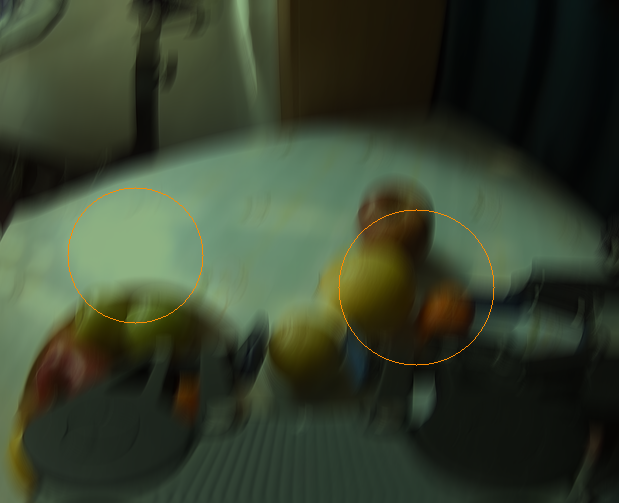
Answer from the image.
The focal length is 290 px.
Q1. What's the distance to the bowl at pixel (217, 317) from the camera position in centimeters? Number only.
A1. 16.8

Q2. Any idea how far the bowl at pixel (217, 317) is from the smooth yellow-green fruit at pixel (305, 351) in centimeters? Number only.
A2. 6.3

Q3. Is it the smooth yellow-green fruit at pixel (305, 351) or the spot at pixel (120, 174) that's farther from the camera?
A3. spot at pixel (120, 174)

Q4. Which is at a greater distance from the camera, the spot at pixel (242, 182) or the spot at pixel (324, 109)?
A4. spot at pixel (324, 109)

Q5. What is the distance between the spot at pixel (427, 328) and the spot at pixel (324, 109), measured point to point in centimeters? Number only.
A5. 40.0

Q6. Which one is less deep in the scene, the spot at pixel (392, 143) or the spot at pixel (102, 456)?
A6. spot at pixel (102, 456)

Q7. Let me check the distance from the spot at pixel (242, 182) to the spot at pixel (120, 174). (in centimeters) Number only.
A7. 20.2

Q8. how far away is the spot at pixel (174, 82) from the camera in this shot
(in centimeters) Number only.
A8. 74.4

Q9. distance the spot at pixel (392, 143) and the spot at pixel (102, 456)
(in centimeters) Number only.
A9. 43.6

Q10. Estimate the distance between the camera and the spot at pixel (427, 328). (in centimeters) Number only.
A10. 16.5

